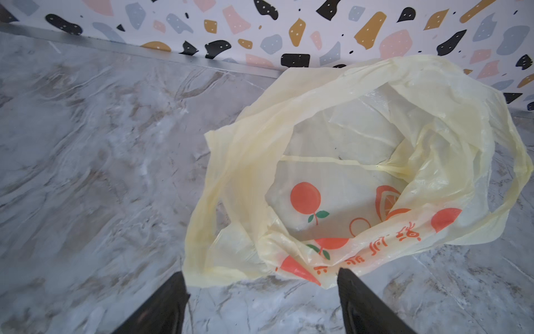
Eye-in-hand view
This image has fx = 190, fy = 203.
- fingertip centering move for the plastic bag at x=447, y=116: Right: 9.0 inches / up: 1.7 inches
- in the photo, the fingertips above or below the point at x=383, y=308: Above
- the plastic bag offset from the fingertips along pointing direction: 6.9 inches
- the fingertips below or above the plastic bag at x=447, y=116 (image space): Below
